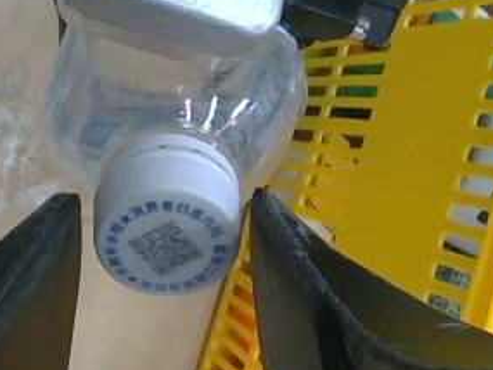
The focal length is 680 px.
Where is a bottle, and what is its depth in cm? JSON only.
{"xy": [168, 128], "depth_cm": 14.3}
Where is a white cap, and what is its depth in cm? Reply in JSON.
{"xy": [168, 192], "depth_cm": 12.9}
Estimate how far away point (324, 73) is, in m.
0.479
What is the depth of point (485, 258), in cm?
30.8
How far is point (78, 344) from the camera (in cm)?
45.9
